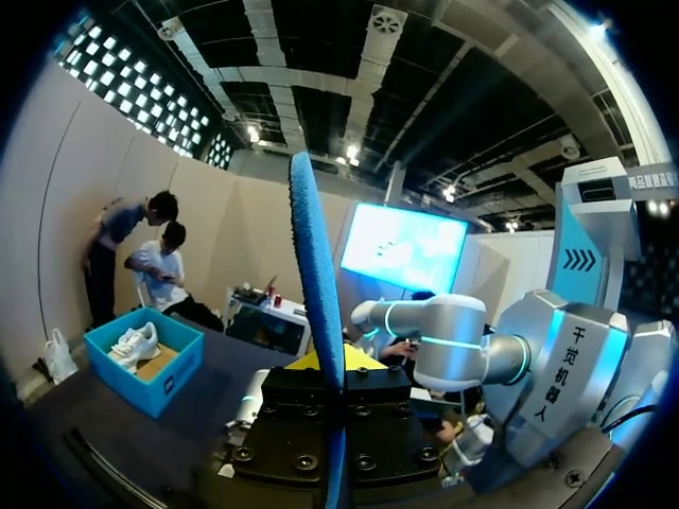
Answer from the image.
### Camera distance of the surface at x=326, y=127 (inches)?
217.5 in

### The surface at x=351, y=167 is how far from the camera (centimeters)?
717.9 cm

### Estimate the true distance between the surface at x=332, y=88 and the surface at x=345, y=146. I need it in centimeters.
253.4 cm

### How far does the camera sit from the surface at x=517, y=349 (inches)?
13.8 in

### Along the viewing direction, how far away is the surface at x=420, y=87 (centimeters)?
320.6 cm

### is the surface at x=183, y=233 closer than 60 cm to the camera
nope

